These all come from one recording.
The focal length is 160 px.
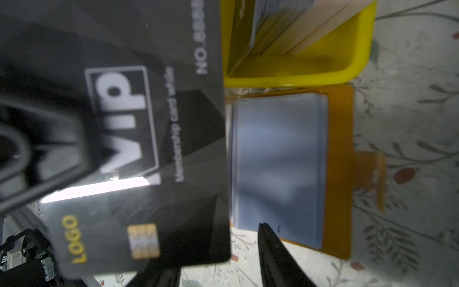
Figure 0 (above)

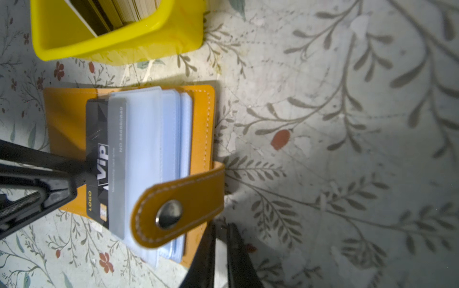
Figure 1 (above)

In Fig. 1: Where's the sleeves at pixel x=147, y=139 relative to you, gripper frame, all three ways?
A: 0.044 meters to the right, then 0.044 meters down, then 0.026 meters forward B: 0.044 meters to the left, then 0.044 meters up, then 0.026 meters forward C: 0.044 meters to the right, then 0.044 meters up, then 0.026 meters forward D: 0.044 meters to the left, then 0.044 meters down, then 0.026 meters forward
B
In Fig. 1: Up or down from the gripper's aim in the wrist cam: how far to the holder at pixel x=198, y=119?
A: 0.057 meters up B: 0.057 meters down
A
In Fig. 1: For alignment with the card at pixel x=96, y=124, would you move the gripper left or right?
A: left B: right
A
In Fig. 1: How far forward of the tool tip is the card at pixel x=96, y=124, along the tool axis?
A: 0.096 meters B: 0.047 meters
B
